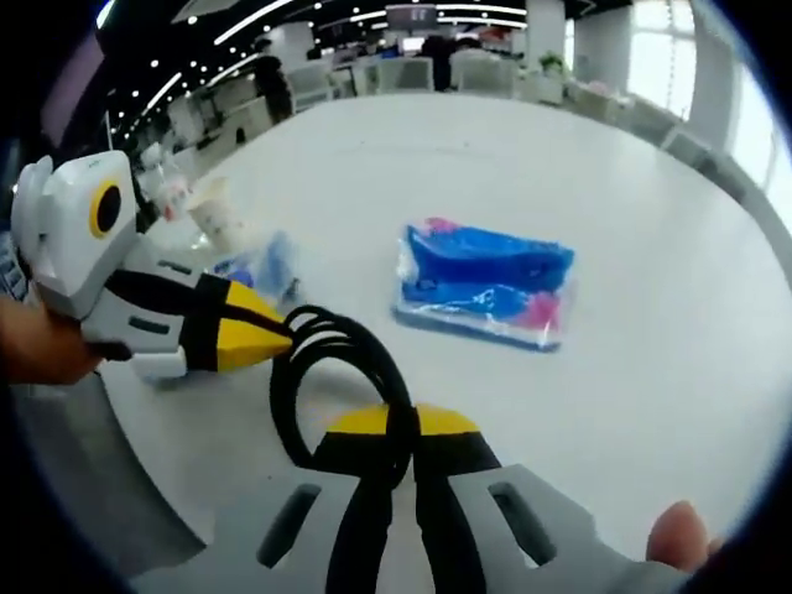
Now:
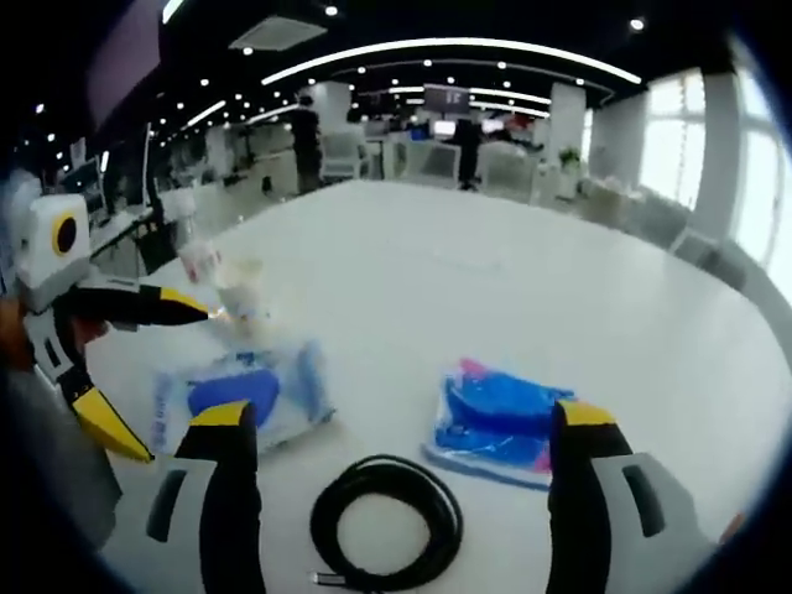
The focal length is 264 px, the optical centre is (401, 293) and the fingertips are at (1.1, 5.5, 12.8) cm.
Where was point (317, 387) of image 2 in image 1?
[283, 267]
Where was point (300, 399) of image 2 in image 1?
[269, 285]
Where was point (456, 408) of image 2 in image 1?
[421, 259]
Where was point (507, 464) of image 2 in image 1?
[489, 318]
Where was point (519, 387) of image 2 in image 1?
[493, 239]
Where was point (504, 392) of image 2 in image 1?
[475, 240]
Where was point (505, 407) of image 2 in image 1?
[478, 252]
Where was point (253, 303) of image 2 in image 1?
[223, 215]
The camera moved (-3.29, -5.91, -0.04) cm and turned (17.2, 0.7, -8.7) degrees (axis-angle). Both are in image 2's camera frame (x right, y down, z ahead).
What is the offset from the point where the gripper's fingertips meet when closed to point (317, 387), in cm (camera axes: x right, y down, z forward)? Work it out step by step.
In image 1: (283, 267)
Lens distortion: too large to triangulate
Depth ≈ 20.7 cm
Right of the camera ≈ -7.1 cm
Down from the camera ≈ 8.0 cm
From the fingertips = (right, down, depth) - fingertips = (-7.1, 8.0, 20.7) - (1.1, 5.5, 12.8) = (-8.2, 2.5, 7.9) cm
Would closing now pinch that exact spot? no
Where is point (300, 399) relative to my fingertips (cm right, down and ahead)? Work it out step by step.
In image 1: (269, 285)
Lens distortion: too large to triangulate
Depth ≈ 21.0 cm
Right of the camera ≈ -9.0 cm
Down from the camera ≈ 9.5 cm
From the fingertips = (right, down, depth) - fingertips = (-9.0, 9.5, 21.0) - (1.1, 5.5, 12.8) = (-10.1, 4.0, 8.2) cm
Would closing now pinch that exact spot? no
